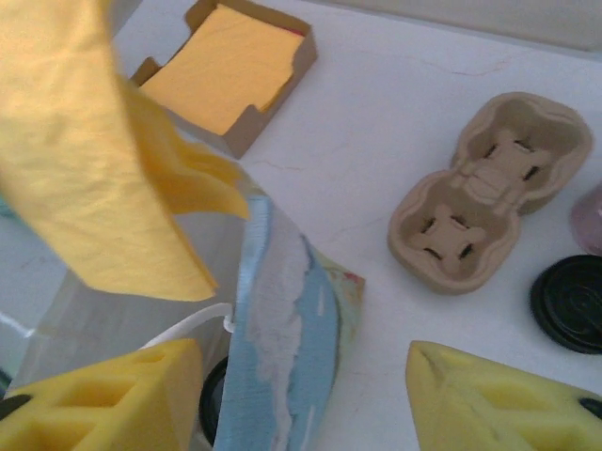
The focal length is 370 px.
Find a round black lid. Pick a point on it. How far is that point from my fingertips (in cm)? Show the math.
Where the fingertips would meet: at (304, 357), depth: about 9.4 cm
Round black lid: at (567, 290), depth: about 35.9 cm
Forward = object depth - fingertip depth = 35.9 - 9.4 = 26.5 cm
Right of the fingertips: about 26.2 cm
Down from the fingertips: about 3.0 cm
Distance = sqrt(forward^2 + right^2 + down^2) = sqrt(26.5^2 + 26.2^2 + 3.0^2) = 37.4 cm
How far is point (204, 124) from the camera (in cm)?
52.5
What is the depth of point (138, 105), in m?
0.111
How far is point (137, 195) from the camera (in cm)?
12.7
